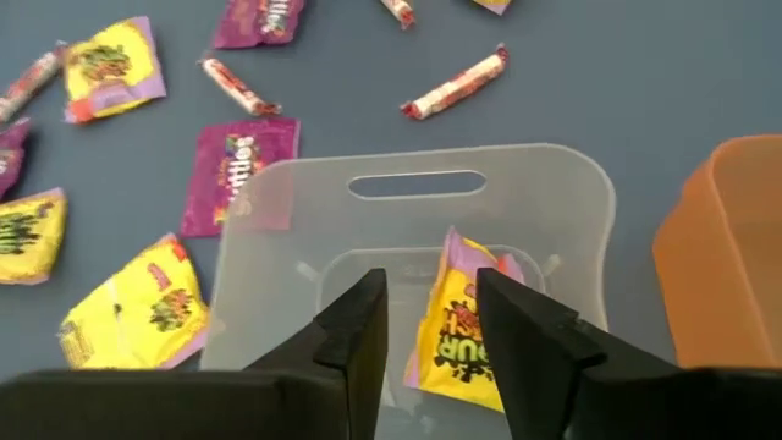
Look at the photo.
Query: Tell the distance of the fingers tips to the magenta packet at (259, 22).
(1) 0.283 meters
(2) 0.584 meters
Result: 1
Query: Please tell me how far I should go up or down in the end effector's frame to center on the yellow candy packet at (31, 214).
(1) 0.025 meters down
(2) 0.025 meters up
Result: 1
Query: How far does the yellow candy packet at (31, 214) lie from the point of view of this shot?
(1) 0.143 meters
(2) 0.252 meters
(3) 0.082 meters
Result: 2
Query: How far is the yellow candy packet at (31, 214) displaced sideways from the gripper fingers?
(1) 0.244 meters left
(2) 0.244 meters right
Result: 1
